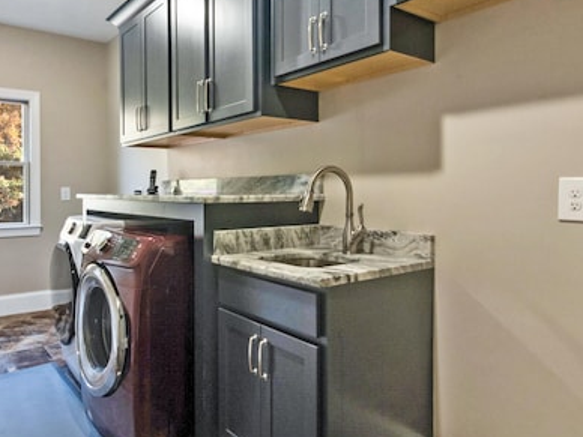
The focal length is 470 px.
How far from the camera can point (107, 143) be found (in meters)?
4.50

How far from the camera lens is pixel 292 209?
88.4 inches

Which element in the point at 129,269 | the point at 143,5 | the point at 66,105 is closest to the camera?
the point at 129,269

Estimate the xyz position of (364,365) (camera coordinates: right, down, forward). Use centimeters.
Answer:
(23, 48, 160)

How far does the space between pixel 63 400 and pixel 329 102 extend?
6.75 ft

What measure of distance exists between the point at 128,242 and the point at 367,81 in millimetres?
1233

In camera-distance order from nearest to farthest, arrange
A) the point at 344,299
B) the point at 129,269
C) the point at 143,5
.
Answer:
1. the point at 344,299
2. the point at 129,269
3. the point at 143,5

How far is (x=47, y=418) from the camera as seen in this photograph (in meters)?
2.21

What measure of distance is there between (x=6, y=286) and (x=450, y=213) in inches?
149

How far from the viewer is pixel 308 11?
1869 millimetres

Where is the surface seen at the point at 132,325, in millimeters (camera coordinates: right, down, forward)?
(-640, 428, 1837)

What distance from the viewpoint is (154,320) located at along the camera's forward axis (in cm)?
187

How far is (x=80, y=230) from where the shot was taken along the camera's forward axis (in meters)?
2.54

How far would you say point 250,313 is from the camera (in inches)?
68.7

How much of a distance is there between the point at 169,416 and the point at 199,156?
183 centimetres

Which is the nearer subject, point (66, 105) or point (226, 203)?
point (226, 203)

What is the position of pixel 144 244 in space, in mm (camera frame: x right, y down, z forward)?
(-605, 105, 1875)

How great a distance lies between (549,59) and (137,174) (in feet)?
10.8

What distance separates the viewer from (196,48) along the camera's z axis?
245 cm

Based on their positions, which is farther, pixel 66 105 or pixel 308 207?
pixel 66 105

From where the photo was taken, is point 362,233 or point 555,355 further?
point 362,233

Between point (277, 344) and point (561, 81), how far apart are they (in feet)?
3.98

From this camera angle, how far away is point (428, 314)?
188cm
